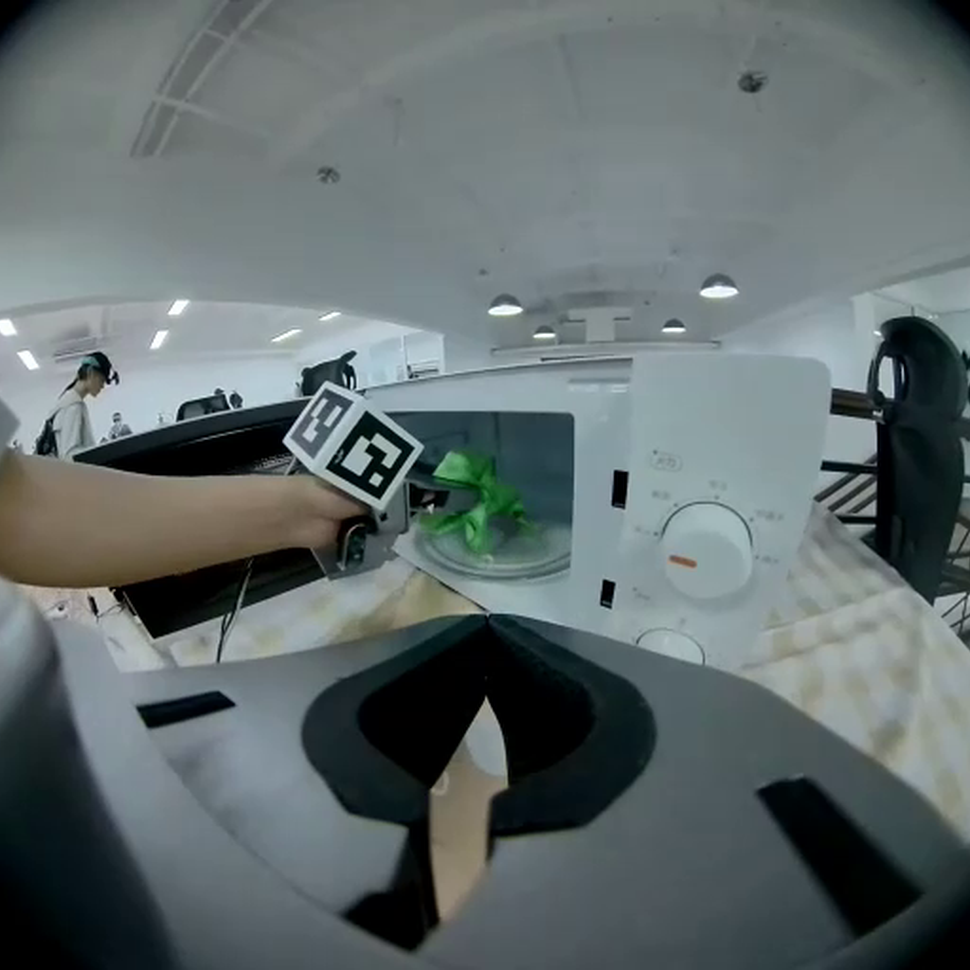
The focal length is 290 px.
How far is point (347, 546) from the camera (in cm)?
24.9
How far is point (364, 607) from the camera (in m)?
0.321
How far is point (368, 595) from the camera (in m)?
0.340
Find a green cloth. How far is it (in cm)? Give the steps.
Position in the image: (461, 467)
Endpoints: (463, 534), (495, 469)
Size in the image = √((495 - 463)² + (534 - 469)²) = 72 px
Actual size ≈ 9.0 cm
Depth = focal length · actual size / size in the image = 290 · 9.0 / 72 = 36.2 cm
